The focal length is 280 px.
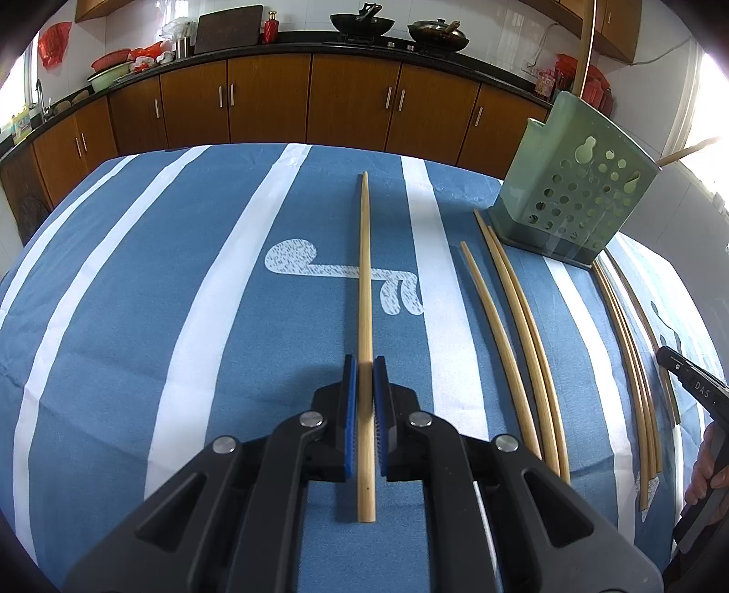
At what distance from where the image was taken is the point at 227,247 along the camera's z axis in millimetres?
167

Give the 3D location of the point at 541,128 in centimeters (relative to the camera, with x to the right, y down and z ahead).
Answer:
(13.4, -12.8, 15.2)

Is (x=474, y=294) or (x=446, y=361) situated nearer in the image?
(x=446, y=361)

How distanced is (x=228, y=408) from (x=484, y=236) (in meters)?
0.217

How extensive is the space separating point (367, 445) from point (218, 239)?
15.8 centimetres

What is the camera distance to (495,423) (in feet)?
0.389

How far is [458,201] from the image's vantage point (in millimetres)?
248

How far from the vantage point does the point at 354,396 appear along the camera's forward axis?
0.092m

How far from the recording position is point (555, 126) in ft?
0.443

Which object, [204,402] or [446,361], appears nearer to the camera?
[204,402]

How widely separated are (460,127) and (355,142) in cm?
50.8

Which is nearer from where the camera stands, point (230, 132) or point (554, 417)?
point (554, 417)

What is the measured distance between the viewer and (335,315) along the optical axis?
14.7 centimetres

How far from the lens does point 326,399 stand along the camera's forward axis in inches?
3.45

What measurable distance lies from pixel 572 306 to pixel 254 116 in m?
1.342

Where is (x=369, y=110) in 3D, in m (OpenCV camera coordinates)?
(0.026, -0.823, 1.036)

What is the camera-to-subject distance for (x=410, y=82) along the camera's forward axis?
3.037ft
